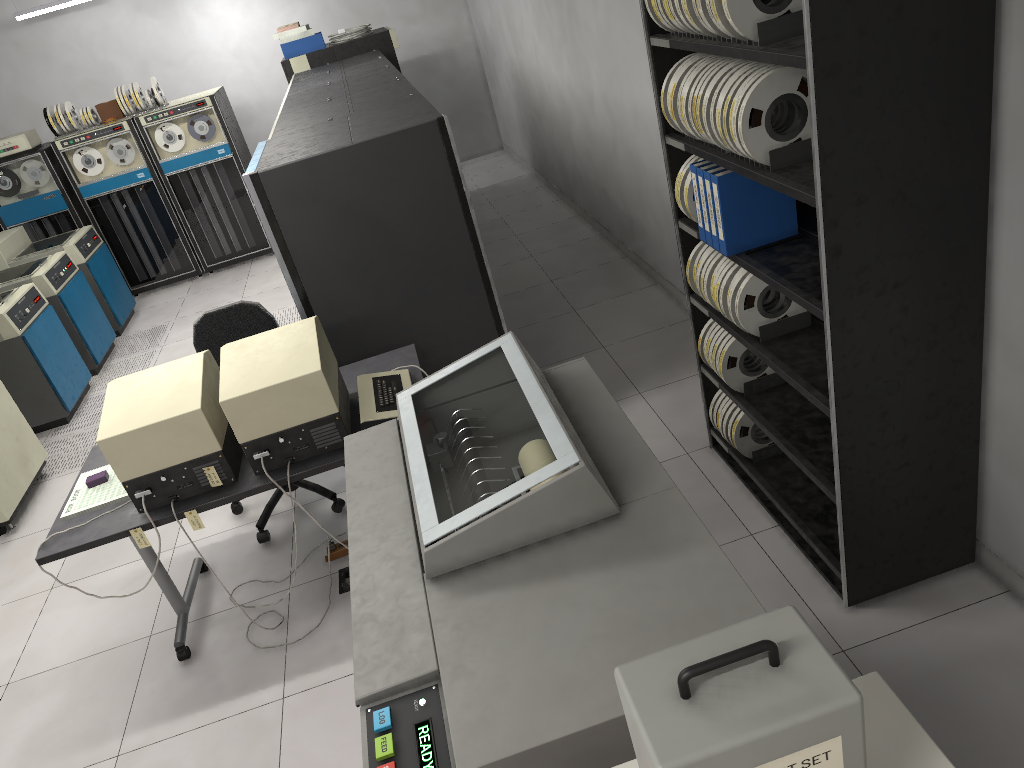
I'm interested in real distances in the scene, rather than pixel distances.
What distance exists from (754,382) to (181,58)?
792.6 cm

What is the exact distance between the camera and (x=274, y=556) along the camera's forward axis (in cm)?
367.4

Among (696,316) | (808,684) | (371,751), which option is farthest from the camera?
(696,316)

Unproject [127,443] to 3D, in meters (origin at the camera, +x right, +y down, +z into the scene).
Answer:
(-1.290, 0.200, 2.693)

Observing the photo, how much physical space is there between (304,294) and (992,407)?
99.83 inches

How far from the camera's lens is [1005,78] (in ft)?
6.275

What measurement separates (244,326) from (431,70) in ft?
20.588

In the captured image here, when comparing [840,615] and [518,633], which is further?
[840,615]

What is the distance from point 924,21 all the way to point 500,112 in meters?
7.719

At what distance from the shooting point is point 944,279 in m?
2.156

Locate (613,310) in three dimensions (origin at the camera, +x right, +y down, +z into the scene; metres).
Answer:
(0.637, -0.462, 5.041)

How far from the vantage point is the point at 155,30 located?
27.693 feet

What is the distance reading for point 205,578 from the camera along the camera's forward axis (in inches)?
144.05

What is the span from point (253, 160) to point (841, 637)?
9.546ft

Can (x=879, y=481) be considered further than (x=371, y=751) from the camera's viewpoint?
Yes

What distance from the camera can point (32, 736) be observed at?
305.7 centimetres

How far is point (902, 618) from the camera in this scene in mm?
2549

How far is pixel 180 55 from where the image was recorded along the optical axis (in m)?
8.587

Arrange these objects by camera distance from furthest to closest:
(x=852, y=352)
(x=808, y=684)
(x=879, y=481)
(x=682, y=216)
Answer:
1. (x=682, y=216)
2. (x=879, y=481)
3. (x=852, y=352)
4. (x=808, y=684)

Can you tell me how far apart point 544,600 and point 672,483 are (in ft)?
1.275

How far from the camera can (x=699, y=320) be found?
325.5 centimetres

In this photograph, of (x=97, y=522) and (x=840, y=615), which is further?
(x=97, y=522)

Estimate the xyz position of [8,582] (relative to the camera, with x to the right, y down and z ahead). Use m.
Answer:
(-2.536, 1.000, 4.044)
